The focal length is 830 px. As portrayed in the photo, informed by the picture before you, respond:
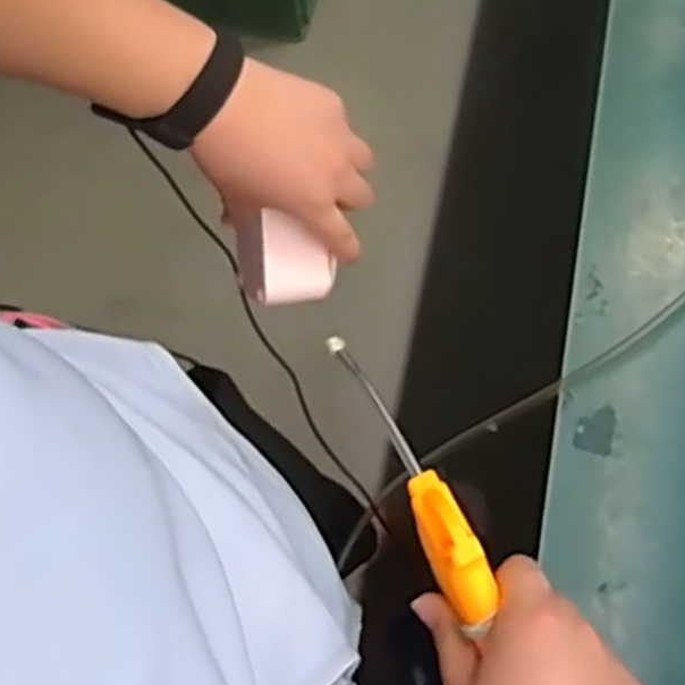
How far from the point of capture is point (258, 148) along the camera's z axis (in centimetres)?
46.0

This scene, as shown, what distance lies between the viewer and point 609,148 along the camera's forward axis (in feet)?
2.232

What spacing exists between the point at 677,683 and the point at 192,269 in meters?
1.443

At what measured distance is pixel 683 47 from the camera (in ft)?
2.255

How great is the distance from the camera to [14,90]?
65.93 inches

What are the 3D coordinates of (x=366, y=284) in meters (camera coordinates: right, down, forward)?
(0.043, -0.105, 1.409)

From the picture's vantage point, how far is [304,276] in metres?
0.545

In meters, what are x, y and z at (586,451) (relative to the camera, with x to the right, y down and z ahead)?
(0.182, 0.078, 0.624)

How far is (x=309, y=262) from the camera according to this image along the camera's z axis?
1.787 ft

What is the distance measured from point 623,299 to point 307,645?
0.393 metres

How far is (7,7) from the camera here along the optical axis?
39.9 centimetres

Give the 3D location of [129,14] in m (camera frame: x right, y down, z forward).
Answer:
(-0.112, -0.173, 0.422)

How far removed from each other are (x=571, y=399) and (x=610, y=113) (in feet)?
0.838

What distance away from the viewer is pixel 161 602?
10.78 inches

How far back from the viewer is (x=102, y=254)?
6.096ft
